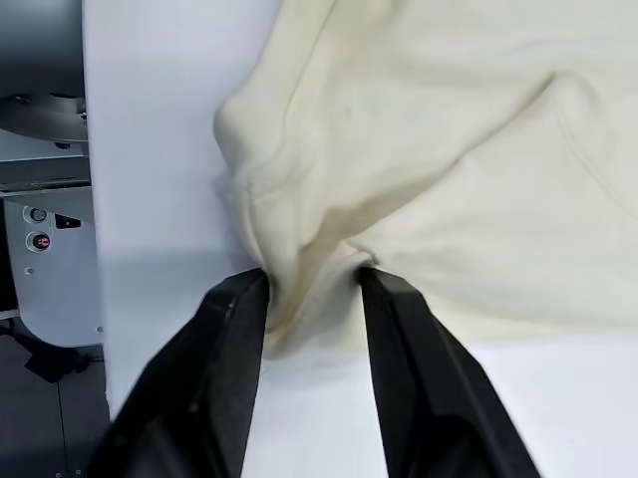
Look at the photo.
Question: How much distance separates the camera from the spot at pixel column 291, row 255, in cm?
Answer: 9.5

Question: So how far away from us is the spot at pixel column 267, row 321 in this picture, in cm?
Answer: 9.5

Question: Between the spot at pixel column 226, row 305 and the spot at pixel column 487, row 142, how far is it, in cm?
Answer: 10.8

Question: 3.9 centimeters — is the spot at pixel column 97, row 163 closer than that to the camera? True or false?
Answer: False.

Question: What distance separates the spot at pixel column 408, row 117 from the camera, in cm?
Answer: 10.6

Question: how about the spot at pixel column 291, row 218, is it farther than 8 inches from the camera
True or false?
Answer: False.

